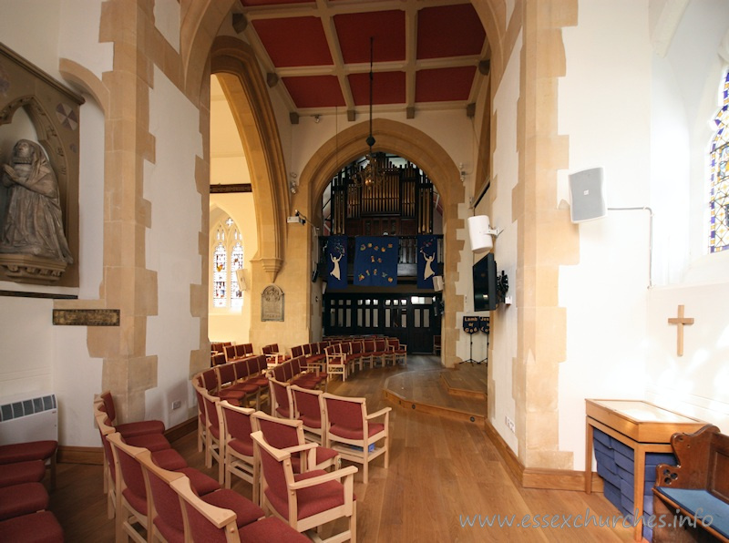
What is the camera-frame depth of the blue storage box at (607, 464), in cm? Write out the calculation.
Edges: (602, 451), (602, 476)
Physical size across the line of sight ≈ 17.6 cm
Apparent size = 476 − 451 = 25 px
Focal length ≈ 370 px
Distance from the camera = focal length × physical size ÷ apparent size = 370 × 17.6 ÷ 25 = 260.5 cm
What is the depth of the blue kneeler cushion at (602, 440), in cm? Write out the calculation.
Edges: (593, 428), (612, 448)
Physical size across the line of sight ≈ 20.0 cm
Apparent size = √((612 − 593)² + (448 − 428)²) = 28 px
Distance from the camera = focal length × physical size ÷ apparent size = 370 × 20.0 ÷ 28 = 264.3 cm
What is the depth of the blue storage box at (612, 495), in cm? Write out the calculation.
Edges: (605, 481), (619, 509)
Physical size across the line of sight ≈ 23.1 cm
Apparent size = √((619 − 605)² + (509 − 481)²) = 31 px
Distance from the camera = focal length × physical size ÷ apparent size = 370 × 23.1 ÷ 31 = 275.7 cm
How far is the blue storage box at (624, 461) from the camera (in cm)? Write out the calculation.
Edges: (633, 453), (633, 474)
Physical size across the line of sight ≈ 14.3 cm
Apparent size = 474 − 453 = 21 px
Distance from the camera = focal length × physical size ÷ apparent size = 370 × 14.3 ÷ 21 = 252.0 cm
